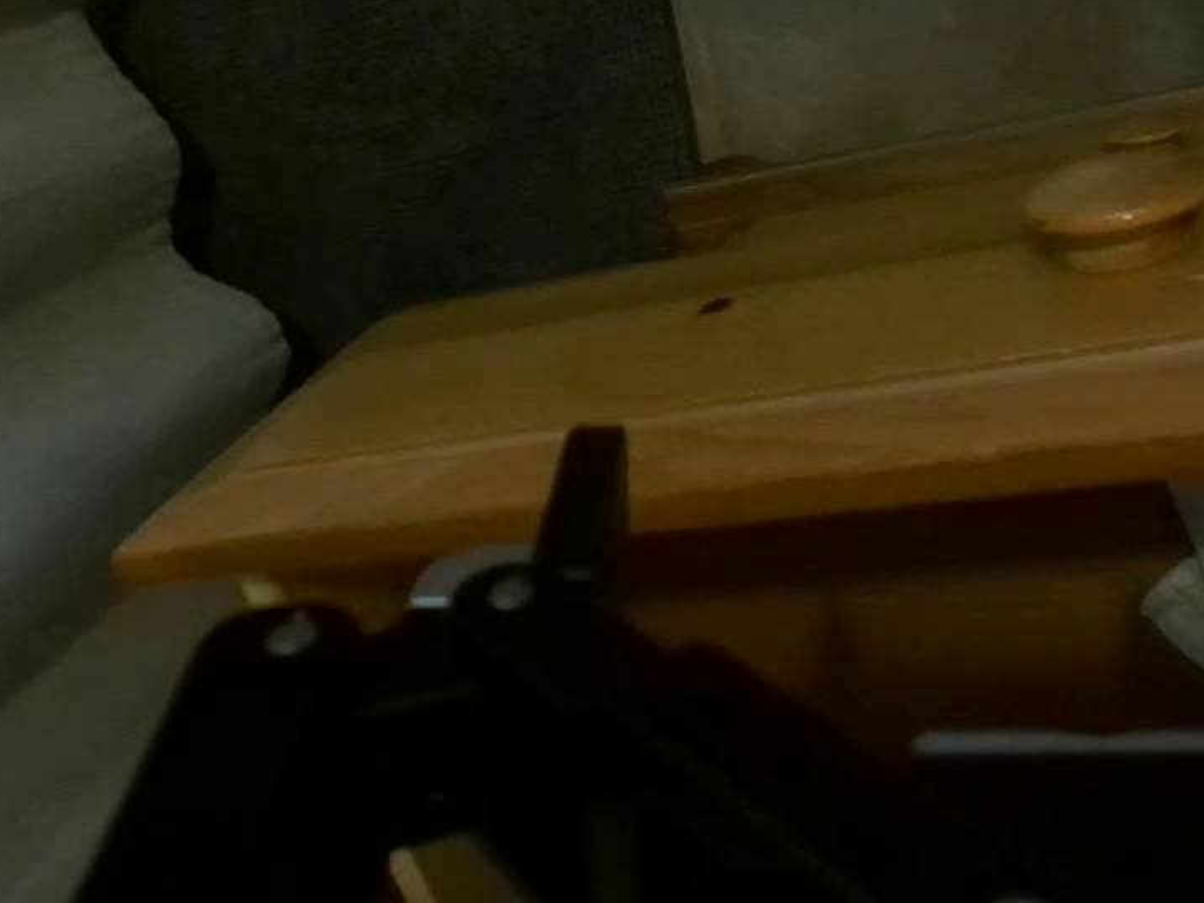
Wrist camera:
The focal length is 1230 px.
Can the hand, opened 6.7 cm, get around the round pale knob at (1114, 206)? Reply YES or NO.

YES

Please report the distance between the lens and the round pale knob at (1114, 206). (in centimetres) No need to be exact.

Looks like 28 cm.

